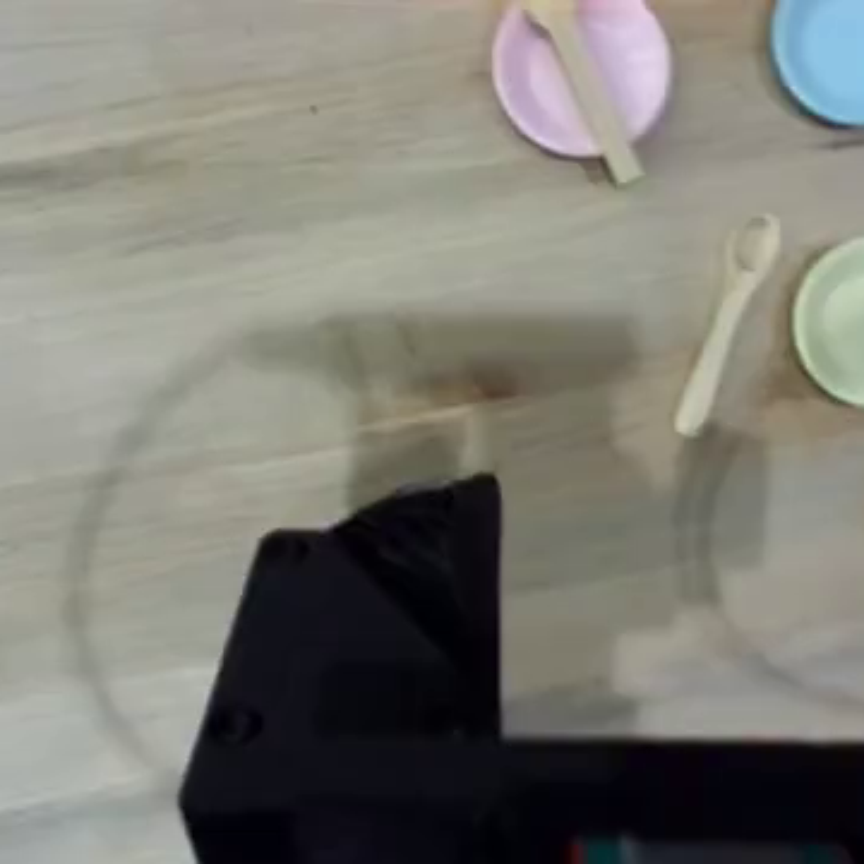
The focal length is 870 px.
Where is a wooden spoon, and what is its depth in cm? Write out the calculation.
Location: (759, 238)
Edge pixels: (676, 429), (767, 217)
Size in pixels = √((767 - 676)² + (429 - 217)²) = 231 px
Real size ≈ 10.8 cm
Depth = focal length · real size / size in pixels = 870 · 10.8 / 231 = 40.7 cm
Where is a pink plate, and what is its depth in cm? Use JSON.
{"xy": [625, 37], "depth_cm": 39.1}
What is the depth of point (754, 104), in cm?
40.6
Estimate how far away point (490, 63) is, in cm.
39.2
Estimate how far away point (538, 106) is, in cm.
38.9
